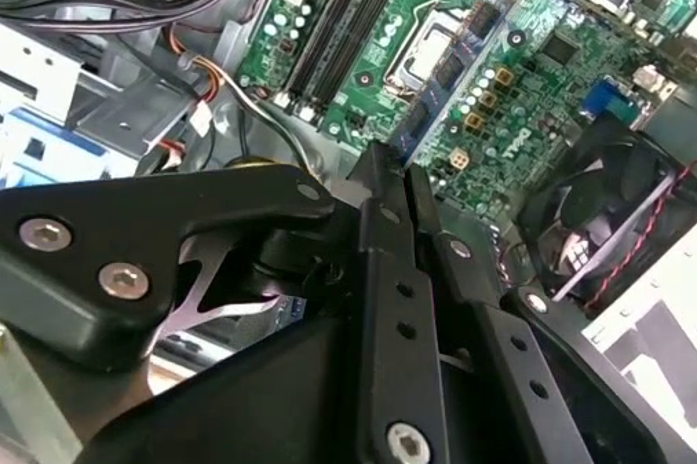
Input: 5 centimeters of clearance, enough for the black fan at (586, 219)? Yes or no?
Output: no
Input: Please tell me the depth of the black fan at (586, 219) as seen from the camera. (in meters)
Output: around 0.306 meters
